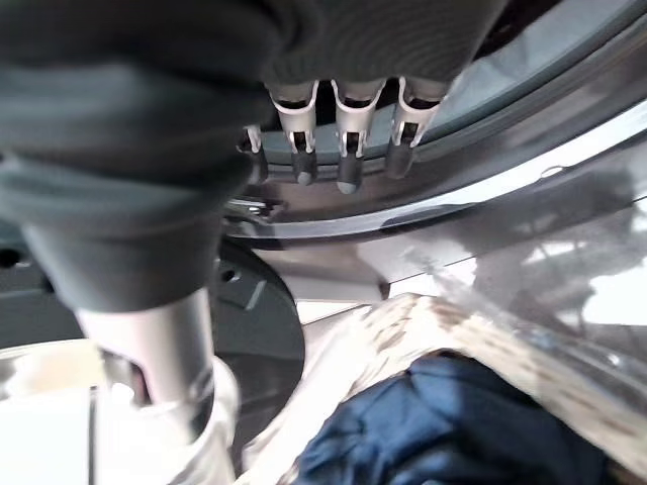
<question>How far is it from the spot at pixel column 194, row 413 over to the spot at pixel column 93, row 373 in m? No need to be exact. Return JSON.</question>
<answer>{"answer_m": 0.11}</answer>
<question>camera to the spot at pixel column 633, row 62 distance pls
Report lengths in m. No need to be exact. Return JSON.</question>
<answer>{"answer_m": 0.14}</answer>
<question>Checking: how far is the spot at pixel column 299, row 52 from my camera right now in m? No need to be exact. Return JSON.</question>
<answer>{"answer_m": 0.06}</answer>
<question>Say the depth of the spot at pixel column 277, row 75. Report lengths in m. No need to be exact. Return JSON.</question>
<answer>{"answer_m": 0.07}</answer>
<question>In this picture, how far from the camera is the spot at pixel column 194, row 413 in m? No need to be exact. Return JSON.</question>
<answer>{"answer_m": 0.08}</answer>
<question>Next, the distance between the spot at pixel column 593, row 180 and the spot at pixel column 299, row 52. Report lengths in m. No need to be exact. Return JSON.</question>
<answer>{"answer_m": 0.22}</answer>
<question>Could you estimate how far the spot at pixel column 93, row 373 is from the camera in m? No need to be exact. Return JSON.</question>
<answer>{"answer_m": 0.16}</answer>
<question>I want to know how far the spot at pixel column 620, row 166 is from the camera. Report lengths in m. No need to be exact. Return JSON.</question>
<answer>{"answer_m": 0.19}</answer>
